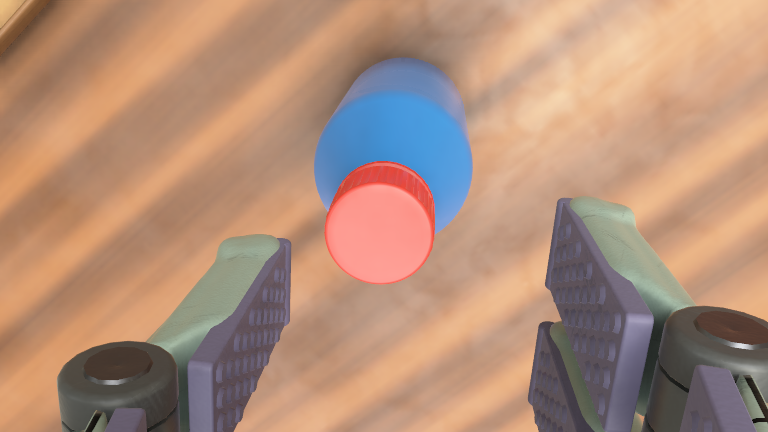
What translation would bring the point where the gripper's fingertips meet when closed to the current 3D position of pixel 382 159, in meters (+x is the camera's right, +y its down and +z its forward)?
(-0.005, -0.039, 0.103)

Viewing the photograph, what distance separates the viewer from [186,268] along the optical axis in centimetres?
39.8

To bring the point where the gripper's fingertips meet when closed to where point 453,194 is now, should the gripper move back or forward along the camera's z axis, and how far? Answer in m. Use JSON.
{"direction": "forward", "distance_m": 0.125}

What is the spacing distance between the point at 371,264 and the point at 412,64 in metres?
0.141

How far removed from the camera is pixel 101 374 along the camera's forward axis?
92 mm

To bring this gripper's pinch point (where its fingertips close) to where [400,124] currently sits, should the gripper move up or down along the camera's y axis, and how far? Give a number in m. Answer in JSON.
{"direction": "up", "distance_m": 0.052}

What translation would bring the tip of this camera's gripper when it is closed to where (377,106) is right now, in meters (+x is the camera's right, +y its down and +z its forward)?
(-0.007, -0.059, 0.126)

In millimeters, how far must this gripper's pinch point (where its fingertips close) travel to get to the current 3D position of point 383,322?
274

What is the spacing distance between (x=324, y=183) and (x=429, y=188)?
4.2 cm

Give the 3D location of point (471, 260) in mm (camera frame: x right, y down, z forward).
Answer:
(46, 23, 384)

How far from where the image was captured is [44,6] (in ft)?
1.125

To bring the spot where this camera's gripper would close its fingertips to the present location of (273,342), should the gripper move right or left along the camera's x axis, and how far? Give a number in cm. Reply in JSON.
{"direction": "left", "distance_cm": 2.5}

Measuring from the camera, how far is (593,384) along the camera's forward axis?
10.4cm

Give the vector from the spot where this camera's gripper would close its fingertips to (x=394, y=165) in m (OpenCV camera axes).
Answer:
(-0.002, -0.036, 0.096)

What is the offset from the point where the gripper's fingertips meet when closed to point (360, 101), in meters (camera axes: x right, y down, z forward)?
(-0.013, -0.062, 0.132)

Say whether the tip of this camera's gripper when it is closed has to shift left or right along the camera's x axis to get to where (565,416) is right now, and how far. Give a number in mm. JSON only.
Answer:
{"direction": "right", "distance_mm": 25}

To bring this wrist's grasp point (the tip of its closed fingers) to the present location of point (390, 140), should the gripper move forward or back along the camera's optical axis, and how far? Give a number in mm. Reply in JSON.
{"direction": "forward", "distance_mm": 111}

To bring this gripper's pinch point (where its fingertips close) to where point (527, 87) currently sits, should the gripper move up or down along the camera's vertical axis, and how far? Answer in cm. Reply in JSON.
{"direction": "up", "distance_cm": 8.3}

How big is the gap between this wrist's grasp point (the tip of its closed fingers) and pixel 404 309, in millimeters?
270

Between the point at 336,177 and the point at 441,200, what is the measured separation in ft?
0.118
